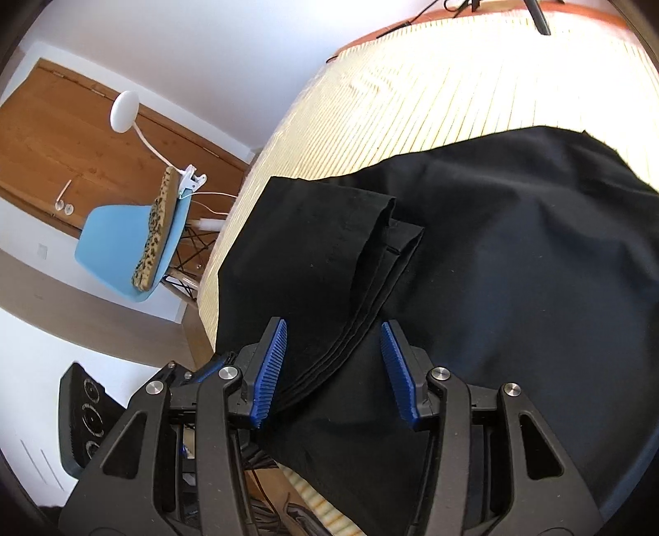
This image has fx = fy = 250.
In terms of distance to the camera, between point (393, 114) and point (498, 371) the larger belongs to point (393, 114).
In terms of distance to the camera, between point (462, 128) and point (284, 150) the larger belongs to point (284, 150).
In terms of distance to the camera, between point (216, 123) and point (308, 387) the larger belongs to point (216, 123).
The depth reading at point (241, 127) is 43.6 in.
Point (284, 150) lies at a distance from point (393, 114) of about 7.3 in.
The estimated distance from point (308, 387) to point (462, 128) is 7.7 in.
